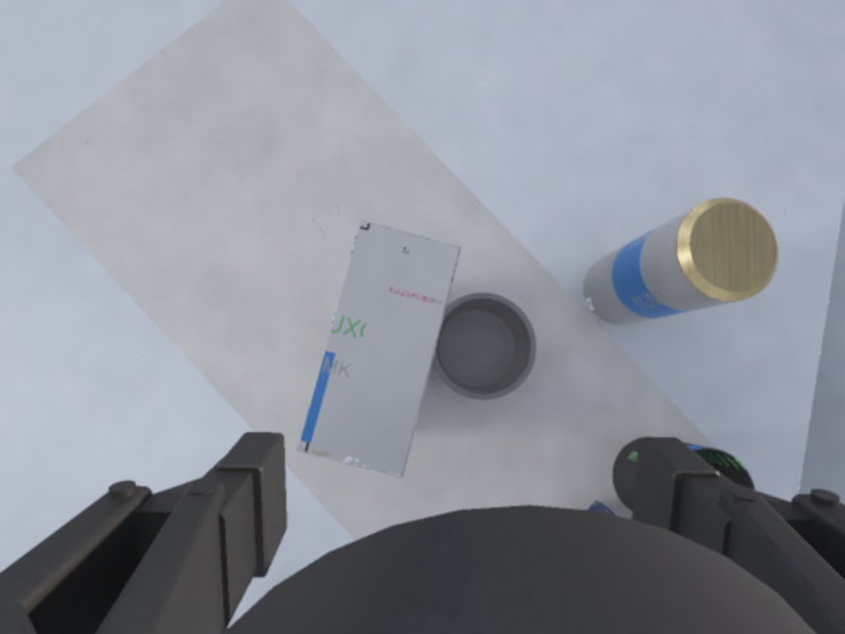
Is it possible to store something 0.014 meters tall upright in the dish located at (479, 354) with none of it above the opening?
yes
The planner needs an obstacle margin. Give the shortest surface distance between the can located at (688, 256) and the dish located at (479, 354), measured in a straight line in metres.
around 0.052 meters
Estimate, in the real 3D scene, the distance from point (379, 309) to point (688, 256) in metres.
around 0.159 meters
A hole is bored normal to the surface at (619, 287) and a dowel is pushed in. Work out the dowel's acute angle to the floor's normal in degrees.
around 90 deg
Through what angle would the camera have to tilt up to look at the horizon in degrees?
around 82 deg
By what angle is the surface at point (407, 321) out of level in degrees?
around 0 deg
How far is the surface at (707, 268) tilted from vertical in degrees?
around 89 deg
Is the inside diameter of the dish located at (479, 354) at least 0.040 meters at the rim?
yes
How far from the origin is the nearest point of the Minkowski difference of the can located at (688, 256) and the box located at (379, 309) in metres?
around 0.114 meters
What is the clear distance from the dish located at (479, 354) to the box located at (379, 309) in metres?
around 0.007 meters
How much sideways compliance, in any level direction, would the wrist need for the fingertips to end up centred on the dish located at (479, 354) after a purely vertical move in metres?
around 0.067 meters
